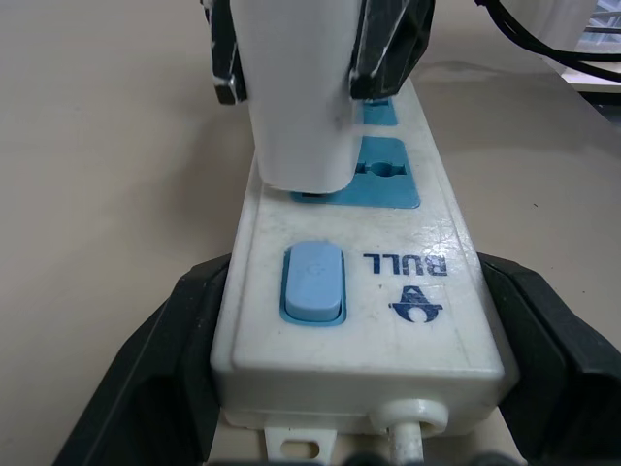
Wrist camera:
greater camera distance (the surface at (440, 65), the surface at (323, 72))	the surface at (440, 65)
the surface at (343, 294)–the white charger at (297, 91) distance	4.2 cm
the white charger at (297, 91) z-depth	7.4 cm
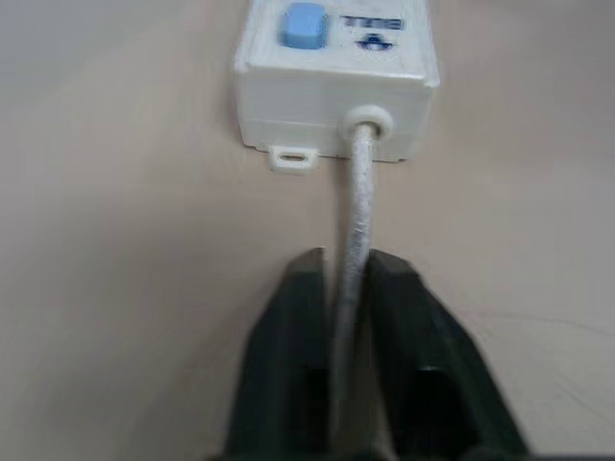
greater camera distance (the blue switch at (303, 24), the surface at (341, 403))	the blue switch at (303, 24)
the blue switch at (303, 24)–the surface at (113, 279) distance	9.1 cm
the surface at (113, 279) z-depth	10.6 cm
